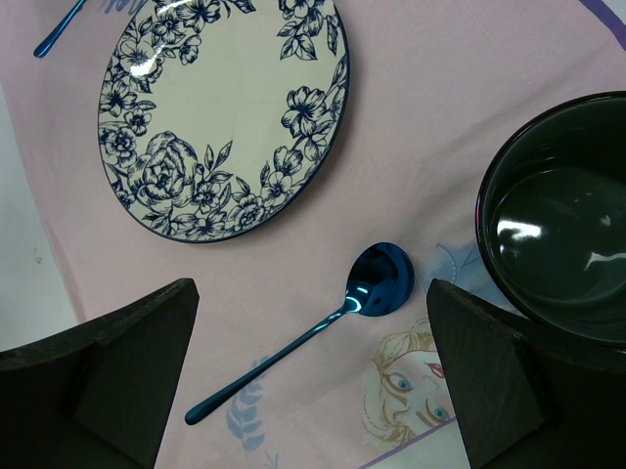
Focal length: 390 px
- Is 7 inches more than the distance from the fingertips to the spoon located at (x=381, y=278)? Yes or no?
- yes
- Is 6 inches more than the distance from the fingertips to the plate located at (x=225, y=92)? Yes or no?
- no
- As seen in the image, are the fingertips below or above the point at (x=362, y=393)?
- above
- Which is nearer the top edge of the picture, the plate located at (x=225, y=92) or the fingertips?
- the plate located at (x=225, y=92)
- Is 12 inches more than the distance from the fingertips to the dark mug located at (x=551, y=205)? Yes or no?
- yes
